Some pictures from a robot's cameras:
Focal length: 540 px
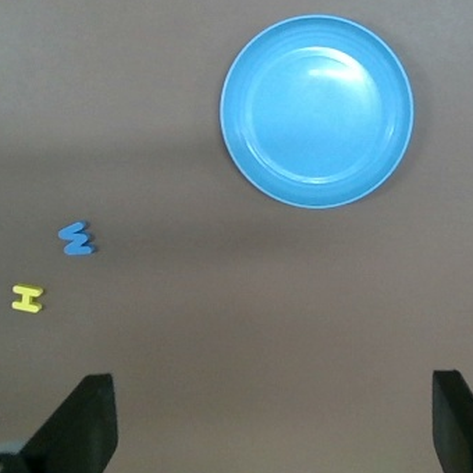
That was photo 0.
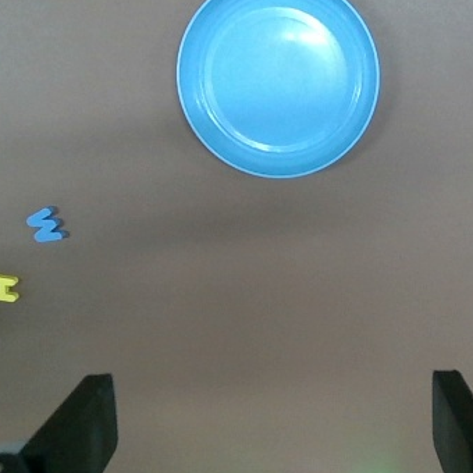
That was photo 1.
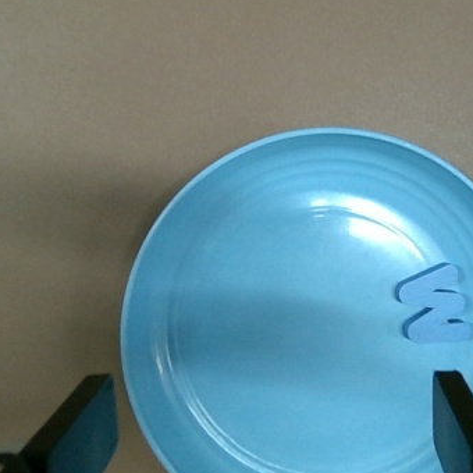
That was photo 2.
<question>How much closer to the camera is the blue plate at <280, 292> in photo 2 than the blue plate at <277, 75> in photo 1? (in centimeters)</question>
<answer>27.1 centimeters.</answer>
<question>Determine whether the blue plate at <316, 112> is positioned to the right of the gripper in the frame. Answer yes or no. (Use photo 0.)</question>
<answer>Yes.</answer>
